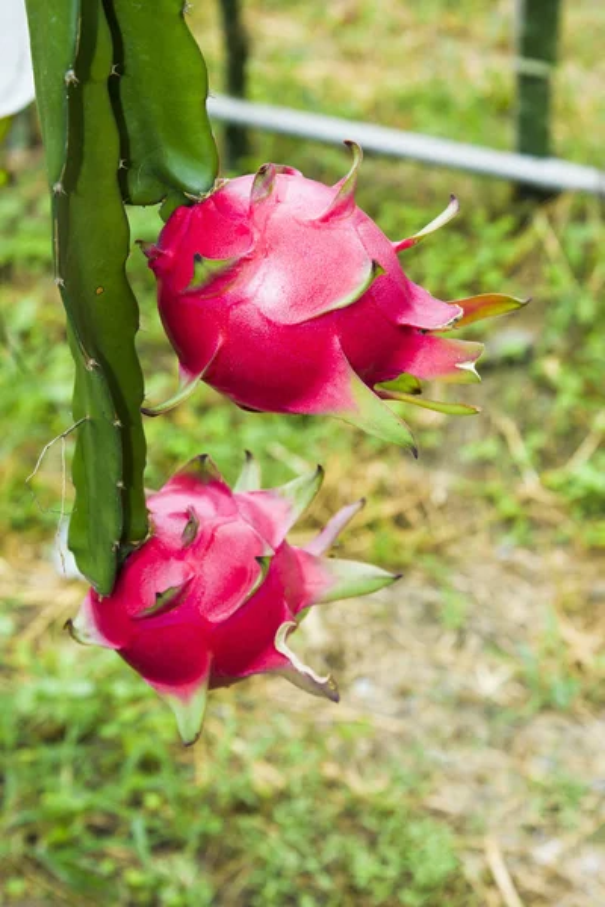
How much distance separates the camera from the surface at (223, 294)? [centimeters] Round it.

I'd say 72 cm.

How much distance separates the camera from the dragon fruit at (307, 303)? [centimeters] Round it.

I'd say 71 cm.

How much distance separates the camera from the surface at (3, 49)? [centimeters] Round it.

I'd say 80 cm.

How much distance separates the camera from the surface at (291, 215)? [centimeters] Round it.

I'd say 72 cm.

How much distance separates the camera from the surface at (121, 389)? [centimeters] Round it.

I'd say 76 cm.

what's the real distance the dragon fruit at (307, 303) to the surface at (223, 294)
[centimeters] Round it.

About 3 cm apart.

